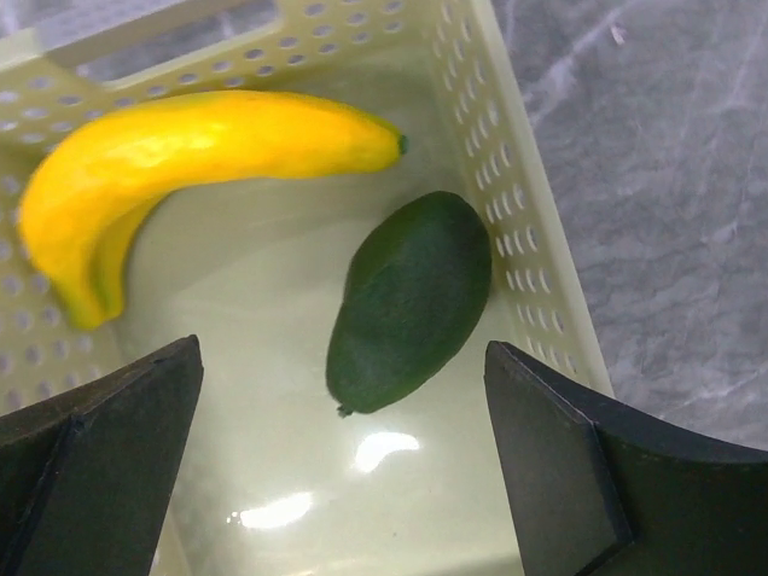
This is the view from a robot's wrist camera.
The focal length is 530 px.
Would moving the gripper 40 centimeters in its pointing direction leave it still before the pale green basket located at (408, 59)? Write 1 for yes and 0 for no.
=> 0
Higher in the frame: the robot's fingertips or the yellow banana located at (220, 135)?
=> the yellow banana located at (220, 135)
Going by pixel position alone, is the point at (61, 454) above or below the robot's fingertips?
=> below
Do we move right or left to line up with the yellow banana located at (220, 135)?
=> left
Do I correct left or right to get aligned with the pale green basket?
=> right
